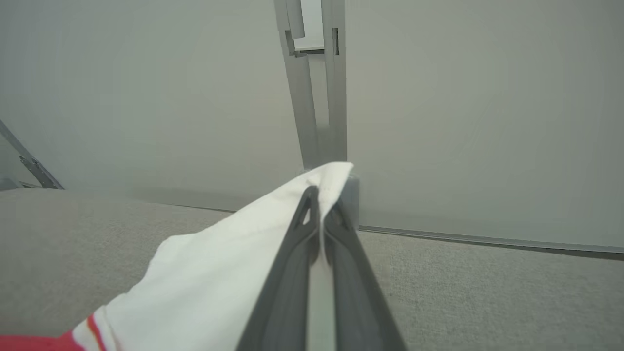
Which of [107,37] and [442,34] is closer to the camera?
[442,34]

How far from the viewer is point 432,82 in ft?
1.163

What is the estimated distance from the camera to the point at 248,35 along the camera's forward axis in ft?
1.189

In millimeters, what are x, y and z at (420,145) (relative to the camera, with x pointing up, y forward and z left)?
(51, 419, -192)

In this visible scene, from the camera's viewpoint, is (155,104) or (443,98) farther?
(155,104)

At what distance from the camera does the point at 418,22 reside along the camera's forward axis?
0.314 meters

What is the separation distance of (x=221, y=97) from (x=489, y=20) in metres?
0.422

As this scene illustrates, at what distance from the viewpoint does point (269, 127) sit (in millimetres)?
464

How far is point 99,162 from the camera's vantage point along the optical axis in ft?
2.006

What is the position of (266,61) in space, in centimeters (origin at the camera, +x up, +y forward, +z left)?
(18.2, 38.3, 7.0)

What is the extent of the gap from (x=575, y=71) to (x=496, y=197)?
0.762 ft

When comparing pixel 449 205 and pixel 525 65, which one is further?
pixel 449 205

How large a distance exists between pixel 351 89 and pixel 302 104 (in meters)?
0.088

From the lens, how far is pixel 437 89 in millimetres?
359

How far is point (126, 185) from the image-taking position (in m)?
0.644

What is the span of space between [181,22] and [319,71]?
22.8 cm

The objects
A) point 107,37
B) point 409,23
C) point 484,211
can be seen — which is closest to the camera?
point 409,23

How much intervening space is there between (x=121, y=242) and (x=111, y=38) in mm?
357

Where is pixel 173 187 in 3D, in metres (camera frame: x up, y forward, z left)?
(-0.034, 0.615, 0.353)

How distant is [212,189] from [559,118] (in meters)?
0.681

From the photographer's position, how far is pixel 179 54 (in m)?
0.399

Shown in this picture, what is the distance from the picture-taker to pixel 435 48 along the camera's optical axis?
1.079ft

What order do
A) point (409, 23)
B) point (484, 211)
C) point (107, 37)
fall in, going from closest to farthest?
point (409, 23), point (107, 37), point (484, 211)
